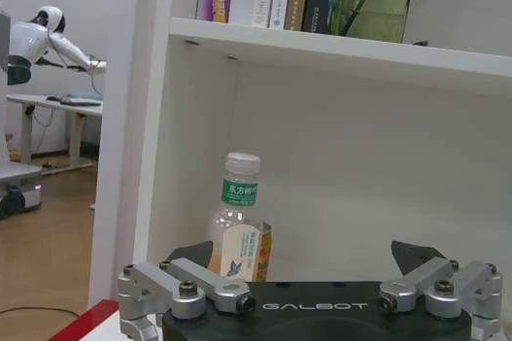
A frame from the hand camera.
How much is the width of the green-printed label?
Roughly 2.7 centimeters

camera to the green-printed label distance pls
Roughly 44.4 centimeters

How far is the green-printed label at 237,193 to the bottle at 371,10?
Roughly 28.1 centimeters

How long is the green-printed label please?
Roughly 3.8 centimeters

